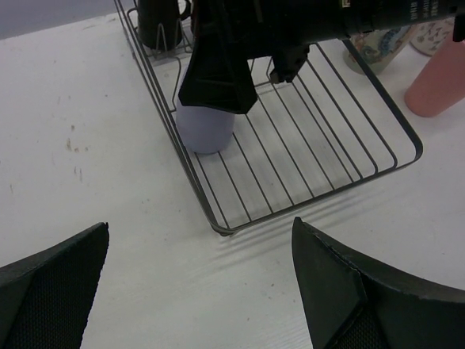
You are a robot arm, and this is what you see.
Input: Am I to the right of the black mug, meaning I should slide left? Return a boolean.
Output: true
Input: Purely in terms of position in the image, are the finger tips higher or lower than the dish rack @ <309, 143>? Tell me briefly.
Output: In the image, the finger tips appear lower than the dish rack @ <309, 143>.
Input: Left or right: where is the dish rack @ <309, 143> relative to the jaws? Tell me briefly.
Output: The answer is right.
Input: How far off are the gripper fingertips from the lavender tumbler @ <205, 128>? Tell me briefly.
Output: Around 24 centimetres to the lavender tumbler @ <205, 128>.
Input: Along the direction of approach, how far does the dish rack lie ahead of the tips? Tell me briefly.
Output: Approx. 27 centimetres.
